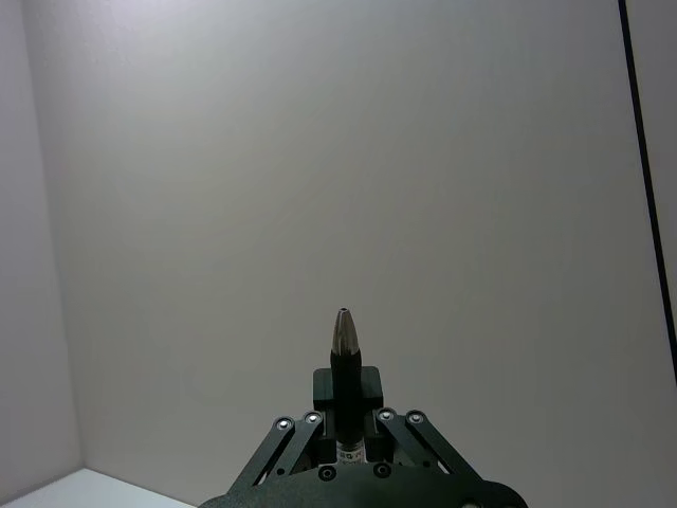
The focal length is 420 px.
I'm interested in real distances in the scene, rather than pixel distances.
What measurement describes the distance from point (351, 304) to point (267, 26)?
13.21 inches

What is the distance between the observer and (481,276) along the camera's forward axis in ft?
1.25

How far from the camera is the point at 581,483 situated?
13.81 inches

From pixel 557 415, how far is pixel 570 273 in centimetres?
12.4

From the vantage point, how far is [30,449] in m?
0.74

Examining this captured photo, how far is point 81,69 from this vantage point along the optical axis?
69.4cm

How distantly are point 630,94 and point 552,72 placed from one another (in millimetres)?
59

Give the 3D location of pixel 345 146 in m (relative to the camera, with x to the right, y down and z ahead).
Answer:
(0.011, -0.115, 0.446)

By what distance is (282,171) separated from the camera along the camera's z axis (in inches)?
19.49

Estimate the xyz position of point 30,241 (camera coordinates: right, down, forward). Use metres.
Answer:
(-0.548, -0.023, 0.740)

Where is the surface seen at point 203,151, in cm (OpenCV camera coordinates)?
(-17.7, -13.8, 55.9)

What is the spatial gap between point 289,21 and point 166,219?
32.7 centimetres

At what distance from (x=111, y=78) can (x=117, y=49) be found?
0.05m

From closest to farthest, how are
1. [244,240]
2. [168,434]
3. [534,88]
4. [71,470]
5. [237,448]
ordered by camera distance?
[534,88]
[244,240]
[237,448]
[168,434]
[71,470]

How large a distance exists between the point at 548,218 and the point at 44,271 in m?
0.83

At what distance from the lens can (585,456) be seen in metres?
0.35

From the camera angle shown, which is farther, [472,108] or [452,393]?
[452,393]

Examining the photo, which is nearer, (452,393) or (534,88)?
(534,88)

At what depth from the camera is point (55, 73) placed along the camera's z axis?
74.6cm

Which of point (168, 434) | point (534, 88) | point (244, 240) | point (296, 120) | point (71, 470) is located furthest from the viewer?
point (71, 470)

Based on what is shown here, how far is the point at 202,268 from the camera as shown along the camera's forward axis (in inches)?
23.17

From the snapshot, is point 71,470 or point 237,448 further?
point 71,470

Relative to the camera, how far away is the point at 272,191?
0.51 m
